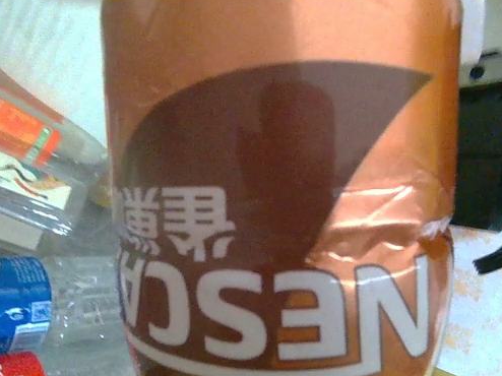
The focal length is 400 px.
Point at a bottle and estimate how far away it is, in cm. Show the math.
Position in the image: (25, 301)
Edge pixels: (44, 259), (44, 341)
Apparent size = 341 − 259 = 82 px
Physical size ≈ 5.4 cm
Depth = focal length × physical size / apparent size = 400 × 5.4 / 82 = 26.3 cm
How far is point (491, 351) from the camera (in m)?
0.640
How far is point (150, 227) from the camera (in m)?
0.053
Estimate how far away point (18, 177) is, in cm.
28.2
